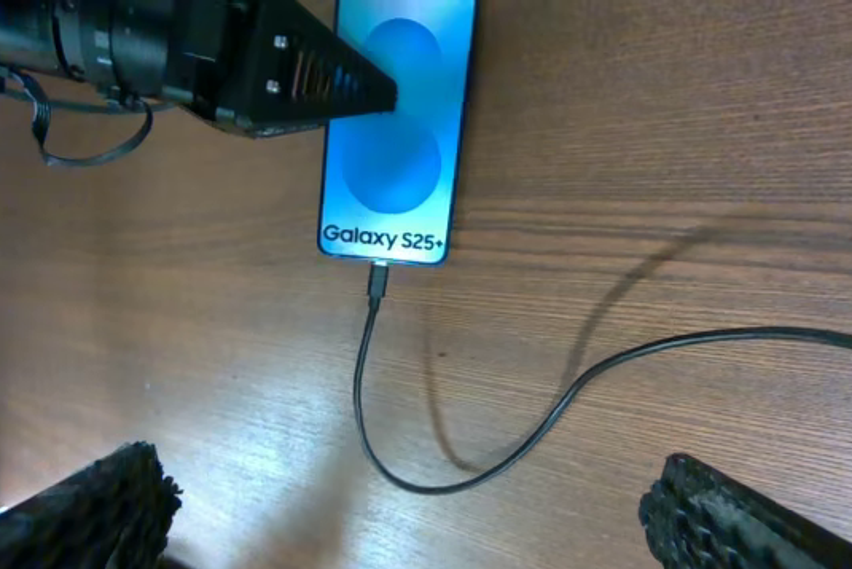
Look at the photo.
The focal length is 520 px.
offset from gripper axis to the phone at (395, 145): Left: 0.01 meters / up: 0.02 meters.
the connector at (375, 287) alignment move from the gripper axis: Left: 0.03 meters / down: 0.06 meters.
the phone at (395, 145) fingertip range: 0.23 meters.
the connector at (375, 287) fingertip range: 0.23 meters.
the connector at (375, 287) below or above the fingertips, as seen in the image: Above.
